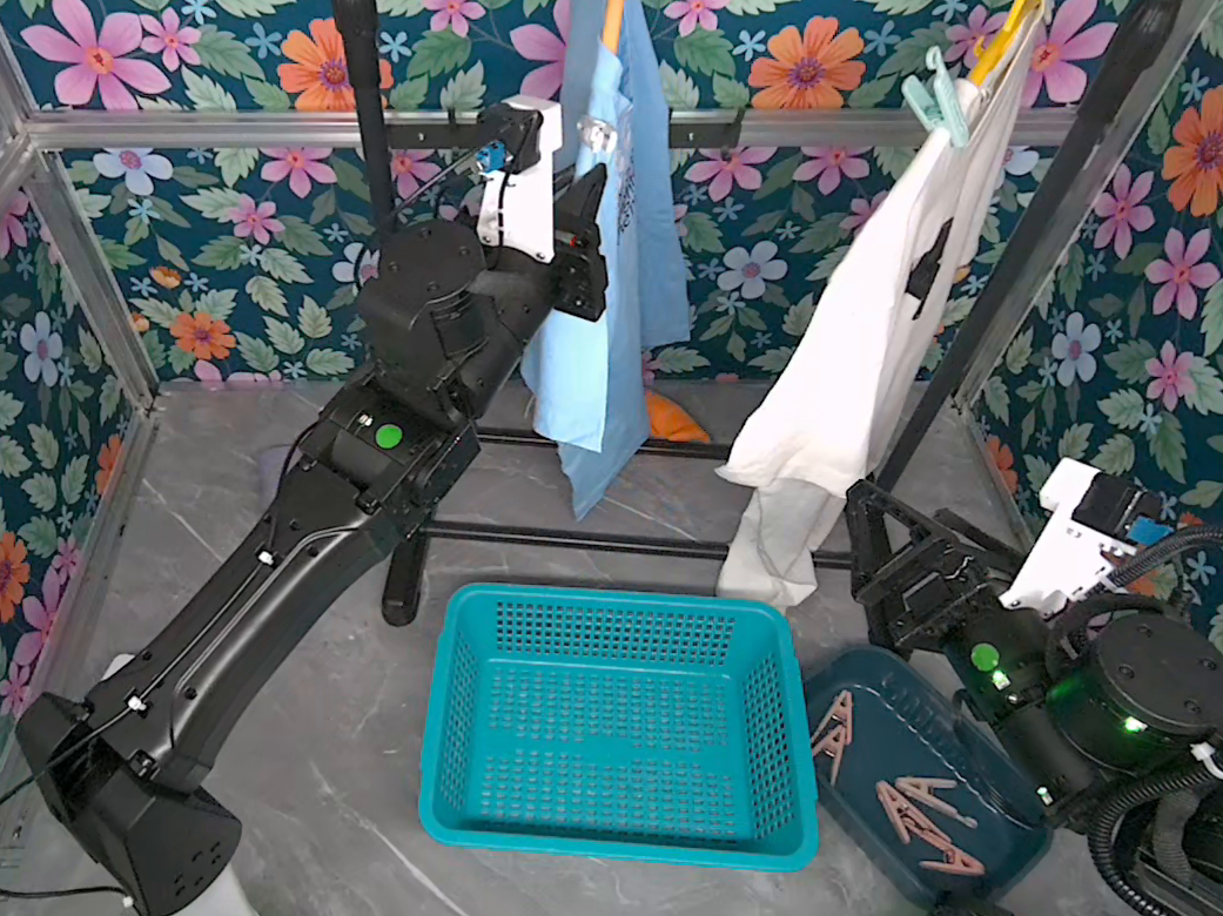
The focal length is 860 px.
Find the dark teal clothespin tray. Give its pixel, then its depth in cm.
(898, 753), 89.0 cm
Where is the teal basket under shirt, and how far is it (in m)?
(671, 739), 0.902 m
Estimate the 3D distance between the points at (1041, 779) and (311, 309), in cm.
97.3
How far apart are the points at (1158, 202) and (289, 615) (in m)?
0.985
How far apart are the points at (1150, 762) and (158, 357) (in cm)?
118.6
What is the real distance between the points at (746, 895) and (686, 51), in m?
0.845
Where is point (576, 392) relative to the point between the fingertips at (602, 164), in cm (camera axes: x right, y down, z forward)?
-1.3, 15.1, 6.6
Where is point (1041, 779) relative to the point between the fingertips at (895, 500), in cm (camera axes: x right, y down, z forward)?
1.9, 14.1, -12.9
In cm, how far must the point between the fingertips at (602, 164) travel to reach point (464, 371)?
19.6
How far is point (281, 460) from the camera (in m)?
1.124
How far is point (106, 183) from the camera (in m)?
1.015
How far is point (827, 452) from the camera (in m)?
0.726
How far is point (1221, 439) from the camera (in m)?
0.832
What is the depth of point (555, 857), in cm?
83.3
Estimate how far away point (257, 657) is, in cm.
45.6
